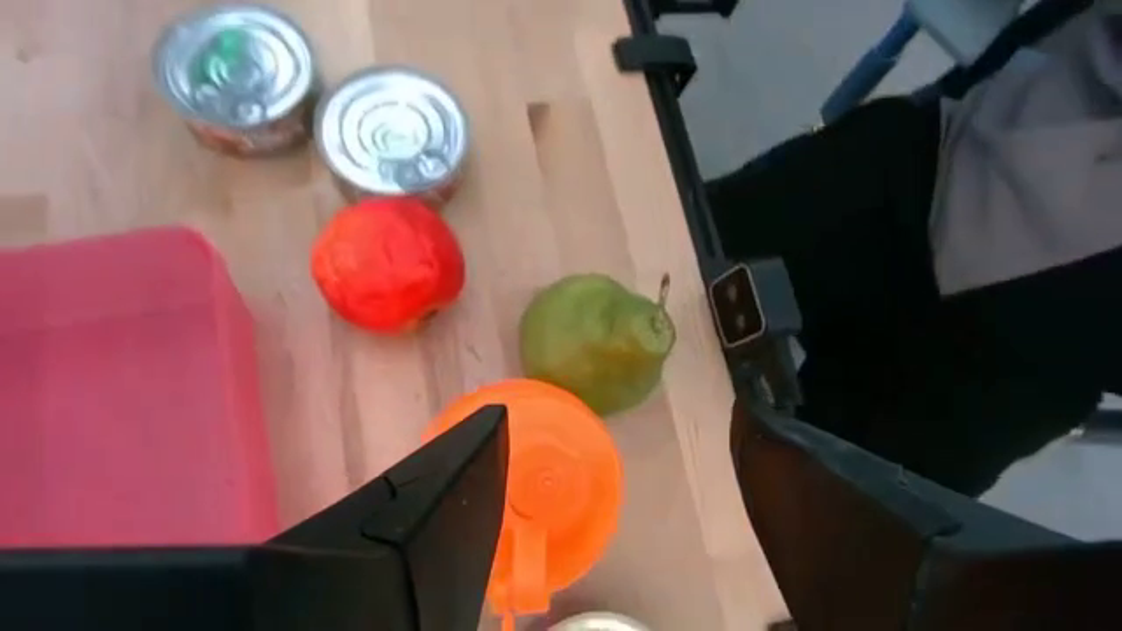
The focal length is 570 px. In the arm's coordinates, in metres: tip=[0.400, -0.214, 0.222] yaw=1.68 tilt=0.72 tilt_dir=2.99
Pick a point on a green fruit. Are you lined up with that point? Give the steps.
Green fruit: pixel (593, 326)
Going straight down, the gripper lands at: (572, 446)
Error right in the picture: about 0.032 m
Error up in the picture: about 0.067 m
Picture right, in the arm's axes = (cos(yaw), sin(yaw)) = (cos(1.68), sin(1.68)) = (-0.109, 0.994)
Picture up, in the arm's axes = (-sin(yaw), cos(yaw)) = (-0.994, -0.109)
Move = error right * picture right + error up * picture up = 0.032 * (-0.109, 0.994) + 0.067 * (-0.994, -0.109) = (-0.070, 0.025) m
Target = tip + move = (0.400, -0.214) + (-0.070, 0.025) = (0.330, -0.189) m
Length of the move = sqrt((-0.070)^2 + 0.025^2) = 0.074 m
Lined up (within 0.02 m)? 0.074 >= 0.02, so no
